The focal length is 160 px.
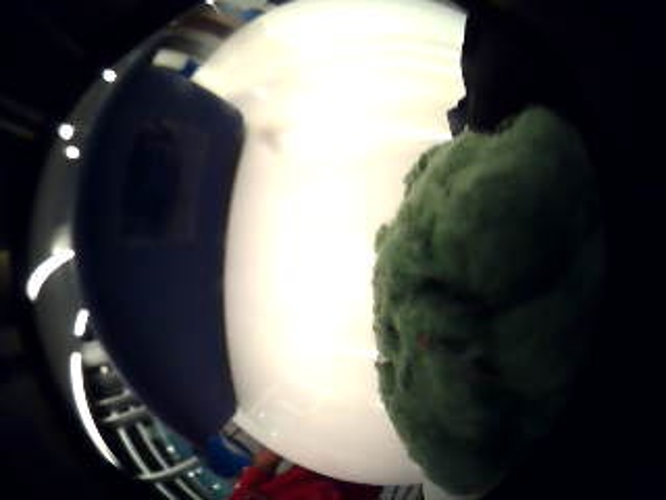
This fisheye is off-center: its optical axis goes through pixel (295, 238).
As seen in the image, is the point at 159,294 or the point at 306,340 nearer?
the point at 159,294

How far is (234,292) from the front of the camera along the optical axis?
0.446ft

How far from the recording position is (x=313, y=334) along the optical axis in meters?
0.11

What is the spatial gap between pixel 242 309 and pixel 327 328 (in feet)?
0.25

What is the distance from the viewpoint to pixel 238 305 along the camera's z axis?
13.5 centimetres

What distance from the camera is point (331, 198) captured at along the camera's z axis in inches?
4.01

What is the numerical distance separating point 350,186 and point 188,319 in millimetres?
146

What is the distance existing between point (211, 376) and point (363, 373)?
147 millimetres

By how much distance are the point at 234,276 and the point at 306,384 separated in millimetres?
120

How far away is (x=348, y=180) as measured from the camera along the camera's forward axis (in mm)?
97

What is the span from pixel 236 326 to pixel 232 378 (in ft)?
0.31

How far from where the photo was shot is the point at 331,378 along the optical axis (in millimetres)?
104

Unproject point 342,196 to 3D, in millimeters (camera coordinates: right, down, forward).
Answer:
(30, -27, 99)

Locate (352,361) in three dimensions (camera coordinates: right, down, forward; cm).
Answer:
(4.2, 9.1, 9.7)

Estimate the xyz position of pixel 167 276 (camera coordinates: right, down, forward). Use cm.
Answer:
(-7.6, 2.2, 7.8)

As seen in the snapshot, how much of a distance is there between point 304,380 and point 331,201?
0.15m

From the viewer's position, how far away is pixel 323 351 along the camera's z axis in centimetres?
10.7

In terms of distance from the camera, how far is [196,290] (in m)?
0.10

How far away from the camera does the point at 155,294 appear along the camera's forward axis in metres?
0.07
